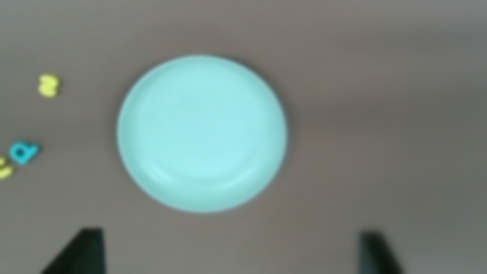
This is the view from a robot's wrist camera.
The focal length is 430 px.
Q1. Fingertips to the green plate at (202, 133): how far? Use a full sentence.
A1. The gap between the jaw tips and the green plate at (202, 133) is about 37.3 cm.

